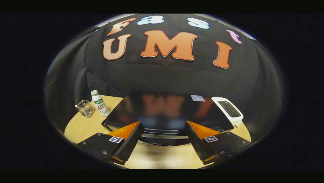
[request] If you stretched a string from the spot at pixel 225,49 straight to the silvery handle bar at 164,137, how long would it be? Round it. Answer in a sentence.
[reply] A string stretched from the spot at pixel 225,49 to the silvery handle bar at 164,137 would measure 83 cm.
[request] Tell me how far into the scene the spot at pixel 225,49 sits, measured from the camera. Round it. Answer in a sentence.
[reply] The spot at pixel 225,49 lies at roughly 46 cm from the camera.
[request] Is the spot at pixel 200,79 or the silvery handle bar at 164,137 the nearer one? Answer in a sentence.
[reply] Of the spot at pixel 200,79 and the silvery handle bar at 164,137, the one in front from the camera's view is the silvery handle bar at 164,137.
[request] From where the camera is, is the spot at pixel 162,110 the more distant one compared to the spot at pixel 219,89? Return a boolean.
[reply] False
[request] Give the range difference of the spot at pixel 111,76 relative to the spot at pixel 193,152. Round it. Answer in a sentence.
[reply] The offset in depth of the spot at pixel 111,76 relative to the spot at pixel 193,152 is 45 cm.
